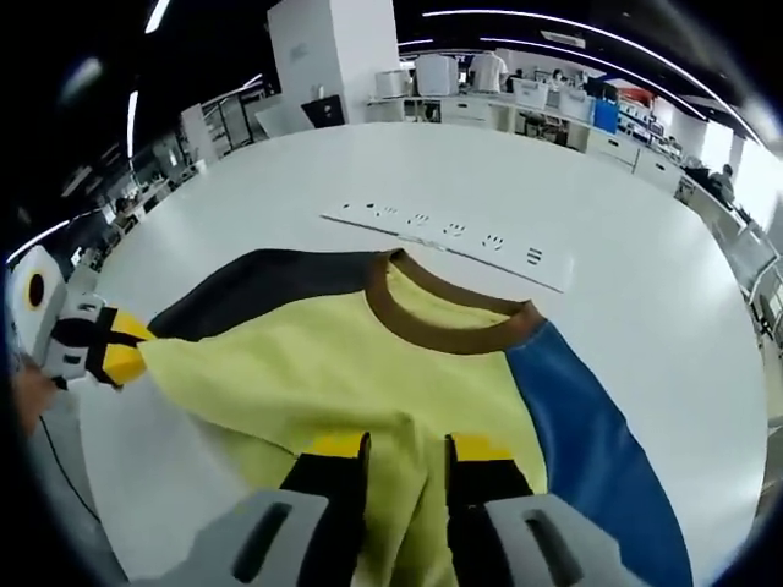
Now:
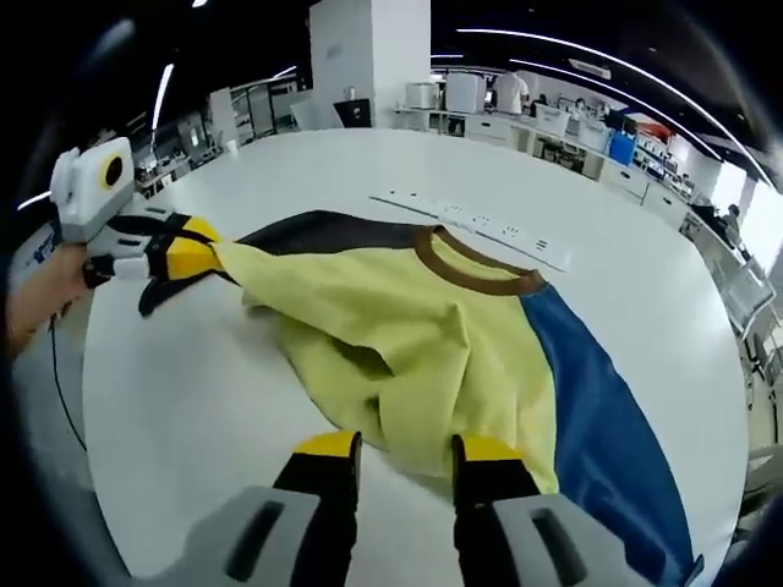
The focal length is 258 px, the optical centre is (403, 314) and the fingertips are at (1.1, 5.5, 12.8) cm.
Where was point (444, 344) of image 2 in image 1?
[398, 463]
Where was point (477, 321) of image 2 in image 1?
[444, 402]
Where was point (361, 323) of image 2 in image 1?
[303, 423]
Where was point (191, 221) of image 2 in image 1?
[118, 317]
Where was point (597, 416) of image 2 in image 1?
[602, 504]
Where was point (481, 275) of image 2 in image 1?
[453, 324]
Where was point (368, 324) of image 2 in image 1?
[311, 426]
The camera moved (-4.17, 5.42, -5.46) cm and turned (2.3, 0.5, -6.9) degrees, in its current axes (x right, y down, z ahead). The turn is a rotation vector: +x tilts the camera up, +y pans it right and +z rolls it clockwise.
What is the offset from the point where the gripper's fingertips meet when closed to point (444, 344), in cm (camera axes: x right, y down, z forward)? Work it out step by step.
Same point in image 1: (398, 463)
Lens distortion: too large to triangulate
Depth ≈ 15.5 cm
Right of the camera = (x − centre x) × depth / focal length = (444 − 403) × 15.5 / 258 = 2.5 cm
Down from the camera = (y − centre y) × depth / focal length = (344 − 314) × 15.5 / 258 = 1.8 cm
Offset = (right, down, depth) − fingertips = (2.5, 1.8, 15.5) − (1.1, 5.5, 12.8) = (1.4, -3.7, 2.7) cm
Between the fingers? no
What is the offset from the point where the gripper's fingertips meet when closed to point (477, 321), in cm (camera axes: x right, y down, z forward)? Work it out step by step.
Same point in image 1: (444, 402)
Lens distortion: small
Without the rotation = (444, 402) rotated by (-2.3, -0.5, 6.9) degrees = (431, 418)
Shift in y = 418 − 321 = 97 px
Pixels from centre = 418 − 314 = 104 px
Depth = (focal length × move down − pixels from centre × move ahead) / shift = (258 × 5.42 − 104 × (-5.46)) / 97 = (1398.36 − (-567.84)) / 97 = 1966.2 / 97 = 20.3 cm
Right of the camera ≈ 6.0 cm
Down from the camera ≈ 0.6 cm
Offset = (right, down, depth) − fingertips = (6.0, 0.6, 20.3) − (1.1, 5.5, 12.8) = (4.9, -4.9, 7.5) cm
Between the fingers? no
